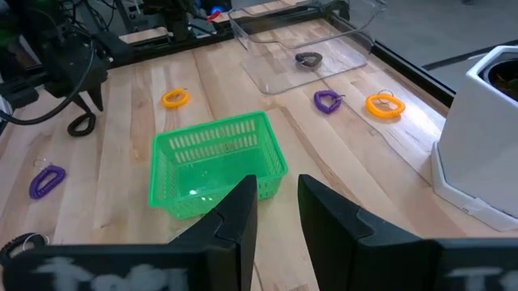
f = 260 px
> Looking at the picture, what's the actual width of the purple keychain at column 328, row 93?
4.5cm
> Tell me the distance between the camera and the green basket.
37.7cm
